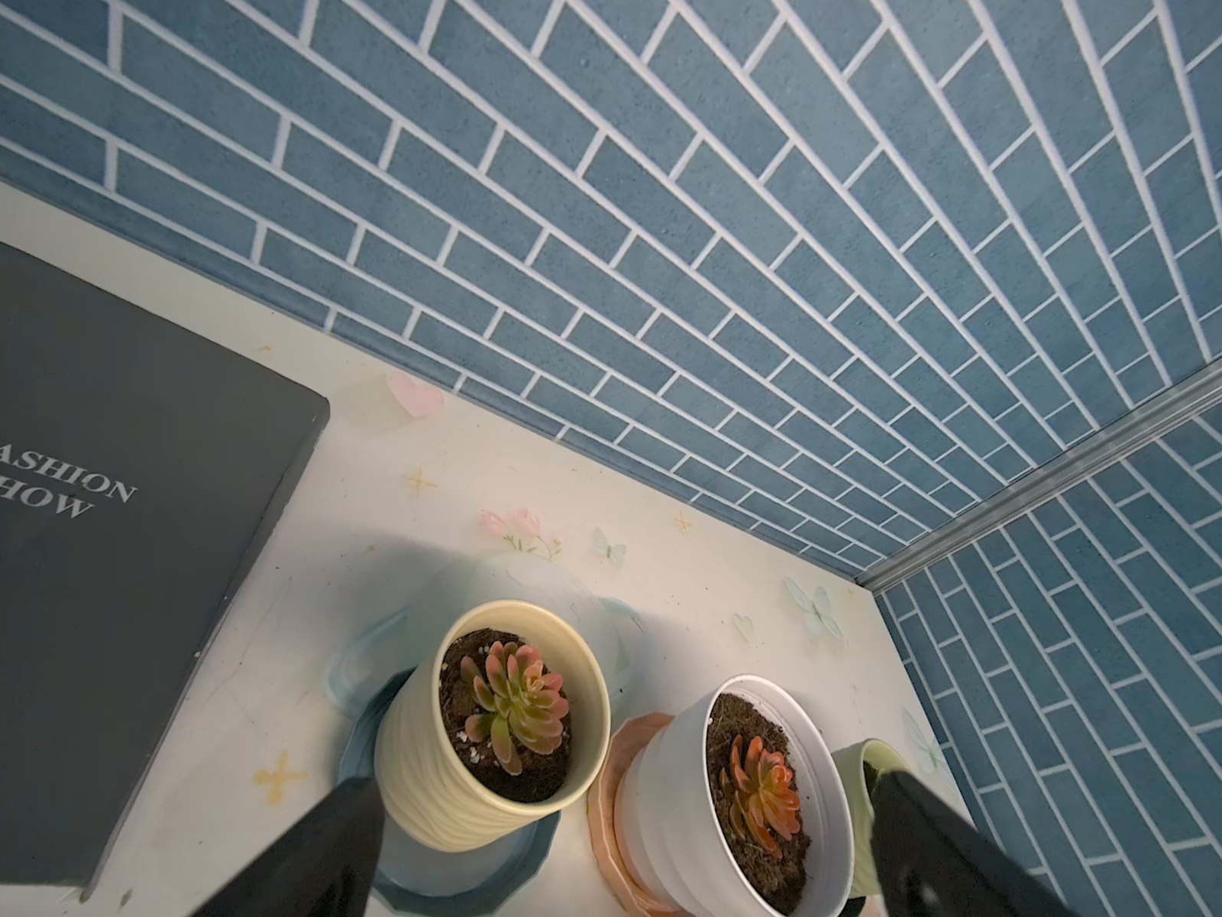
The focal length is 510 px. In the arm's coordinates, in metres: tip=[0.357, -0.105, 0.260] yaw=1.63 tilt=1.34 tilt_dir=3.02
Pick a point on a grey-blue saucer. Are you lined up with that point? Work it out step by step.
Grey-blue saucer: pixel (457, 873)
Where the gripper would land if lowered straight down: below the image
Error right in the image ≈ 0.073 m
Error up in the image ≈ 0.035 m
Image right, in the arm's axes = (cos(yaw), sin(yaw)) = (cos(1.63), sin(1.63)) = (-0.059, 0.998)
Image up, in the arm's axes = (-sin(yaw), cos(yaw)) = (-0.998, -0.059)
Move = error right × image right + error up × image up = 0.073 × (-0.059, 0.998) + 0.035 × (-0.998, -0.059) = (-0.039, 0.071) m
Target = tip + move = (0.357, -0.105) + (-0.039, 0.071) = (0.318, -0.034) m
Distance to move = √((-0.039)² + 0.071²) = 0.081 m
Lined up (within 0.02 m)? 0.081 ≥ 0.02, so no
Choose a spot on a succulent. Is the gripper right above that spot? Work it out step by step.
Succulent: pixel (518, 704)
Where the gripper would land if lowered straight down: below the image
Error right in the image ≈ 0.052 m
Error up in the image ≈ 0.085 m
Image right, in the arm's axes = (cos(yaw), sin(yaw)) = (cos(1.63), sin(1.63)) = (-0.059, 0.998)
Image up, in the arm's axes = (-sin(yaw), cos(yaw)) = (-0.998, -0.059)
Move = error right × image right + error up × image up = 0.052 × (-0.059, 0.998) + 0.085 × (-0.998, -0.059) = (-0.088, 0.047) m
Target = tip + move = (0.357, -0.105) + (-0.088, 0.047) = (0.269, -0.058) m
Distance to move = √((-0.088)² + 0.047²) = 0.100 m
Lined up (within 0.02 m)? 0.100 ≥ 0.02, so no
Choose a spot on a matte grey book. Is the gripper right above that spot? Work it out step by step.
Matte grey book: pixel (67, 517)
Where the gripper would land if lowered straight down: below the image
Error right in the image ≈ -0.167 m
Error up in the image ≈ 0.135 m
Image right, in the arm's axes = (cos(yaw), sin(yaw)) = (cos(1.63), sin(1.63)) = (-0.059, 0.998)
Image up, in the arm's axes = (-sin(yaw), cos(yaw)) = (-0.998, -0.059)
Move = error right × image right + error up × image up = -0.167 × (-0.059, 0.998) + 0.135 × (-0.998, -0.059) = (-0.125, -0.175) m
Target = tip + move = (0.357, -0.105) + (-0.125, -0.175) = (0.232, -0.280) m
Distance to move = √((-0.125)² + (-0.175)²) = 0.215 m
Lined up (within 0.02 m)? 0.215 ≥ 0.02, so no
